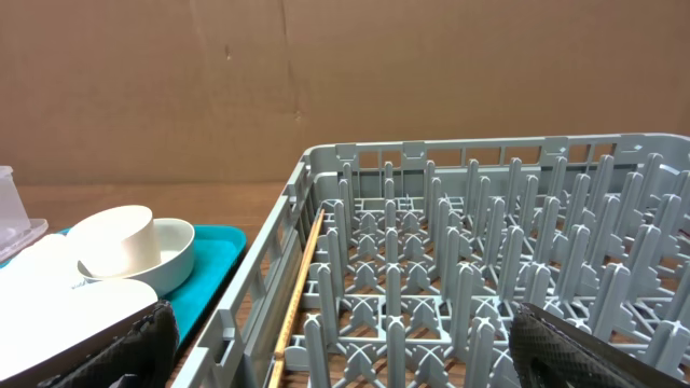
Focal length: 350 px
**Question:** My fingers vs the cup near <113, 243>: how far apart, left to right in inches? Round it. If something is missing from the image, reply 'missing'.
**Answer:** Left 9 inches.

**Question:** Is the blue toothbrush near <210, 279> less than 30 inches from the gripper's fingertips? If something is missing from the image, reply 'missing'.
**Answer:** missing

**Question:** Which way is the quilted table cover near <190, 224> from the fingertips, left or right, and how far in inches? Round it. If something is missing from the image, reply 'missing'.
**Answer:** missing

